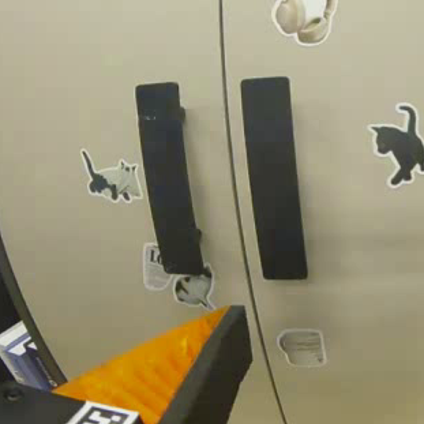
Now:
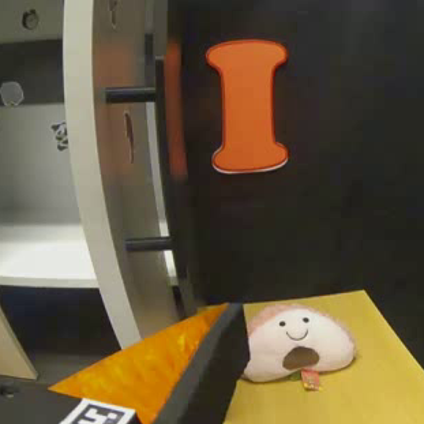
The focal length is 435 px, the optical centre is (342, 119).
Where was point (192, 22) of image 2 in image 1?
out of view
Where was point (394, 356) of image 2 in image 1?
out of view
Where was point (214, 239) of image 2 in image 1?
out of view
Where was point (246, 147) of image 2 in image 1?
out of view
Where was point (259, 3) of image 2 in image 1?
out of view
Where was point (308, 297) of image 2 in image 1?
out of view
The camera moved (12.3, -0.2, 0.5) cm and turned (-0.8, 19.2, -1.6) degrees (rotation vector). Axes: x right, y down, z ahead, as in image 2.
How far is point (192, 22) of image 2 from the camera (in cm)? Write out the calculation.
In image 1: out of view, so can't triangulate
Estimated depth ≈ 77.9 cm
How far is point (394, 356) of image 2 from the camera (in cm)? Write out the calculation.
In image 1: out of view, so can't triangulate
Estimated depth ≈ 71.9 cm
